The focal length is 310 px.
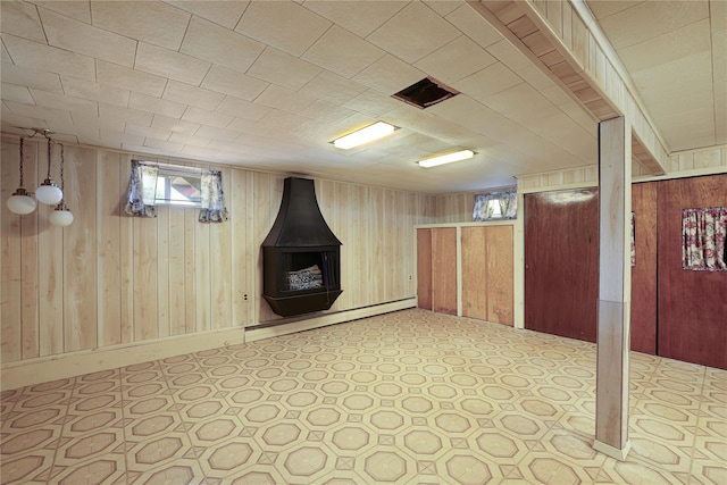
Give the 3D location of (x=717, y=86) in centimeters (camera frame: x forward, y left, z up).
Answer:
(208, -237, 104)

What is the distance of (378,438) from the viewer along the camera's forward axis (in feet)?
6.91

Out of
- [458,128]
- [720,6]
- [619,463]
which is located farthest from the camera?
[458,128]

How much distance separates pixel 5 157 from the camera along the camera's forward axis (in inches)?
113

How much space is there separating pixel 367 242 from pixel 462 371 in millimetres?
3015

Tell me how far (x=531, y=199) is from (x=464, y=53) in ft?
12.0

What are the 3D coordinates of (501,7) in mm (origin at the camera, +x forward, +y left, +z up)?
(1067, -473, 805)

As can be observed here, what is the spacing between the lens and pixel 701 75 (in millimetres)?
1949

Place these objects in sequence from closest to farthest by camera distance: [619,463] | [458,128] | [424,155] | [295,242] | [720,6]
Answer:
[720,6] → [619,463] → [458,128] → [424,155] → [295,242]

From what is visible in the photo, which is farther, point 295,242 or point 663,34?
point 295,242

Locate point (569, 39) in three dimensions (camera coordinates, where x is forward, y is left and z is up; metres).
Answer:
(1.34, -0.88, 0.87)

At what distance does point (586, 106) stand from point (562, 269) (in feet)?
10.4

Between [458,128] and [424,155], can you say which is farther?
[424,155]

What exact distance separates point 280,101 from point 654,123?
319 cm

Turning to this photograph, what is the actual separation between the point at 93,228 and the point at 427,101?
3.58 metres

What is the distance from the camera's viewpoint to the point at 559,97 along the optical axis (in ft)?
7.08

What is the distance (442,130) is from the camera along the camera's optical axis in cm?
279

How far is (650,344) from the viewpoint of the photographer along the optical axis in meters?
3.71

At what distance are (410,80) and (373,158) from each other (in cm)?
186

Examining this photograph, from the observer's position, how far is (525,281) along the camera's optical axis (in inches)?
188

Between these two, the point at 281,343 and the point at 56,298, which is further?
the point at 281,343

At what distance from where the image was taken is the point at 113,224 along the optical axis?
3.40 m

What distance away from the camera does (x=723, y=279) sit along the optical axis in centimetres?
326
